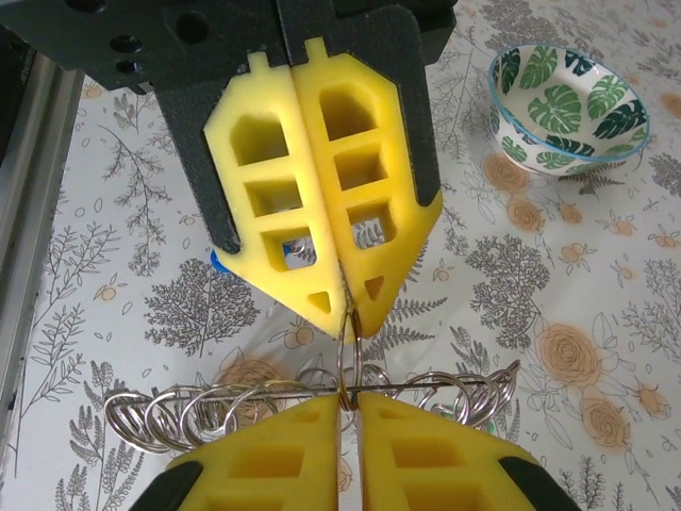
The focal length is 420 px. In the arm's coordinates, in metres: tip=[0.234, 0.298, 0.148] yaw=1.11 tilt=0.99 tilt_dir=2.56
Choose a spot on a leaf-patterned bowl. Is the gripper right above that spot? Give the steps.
Leaf-patterned bowl: pixel (553, 158)
Spot straight below the gripper: (301, 464)
Error right in the picture ≈ 0.162 m
Error up in the picture ≈ 0.183 m
Picture right, in the arm's axes = (cos(yaw), sin(yaw)) = (cos(1.11), sin(1.11)) = (0.445, 0.896)
Picture up, in the arm's axes = (-sin(yaw), cos(yaw)) = (-0.896, 0.445)
Move = error right * picture right + error up * picture up = 0.162 * (0.445, 0.896) + 0.183 * (-0.896, 0.445) = (-0.092, 0.227) m
New position = tip + move = (0.234, 0.298) + (-0.092, 0.227) = (0.142, 0.525) m
Distance to move = sqrt((-0.092)^2 + 0.227^2) = 0.245 m
Lined up (within 0.02 m)? 0.245 >= 0.02, so no
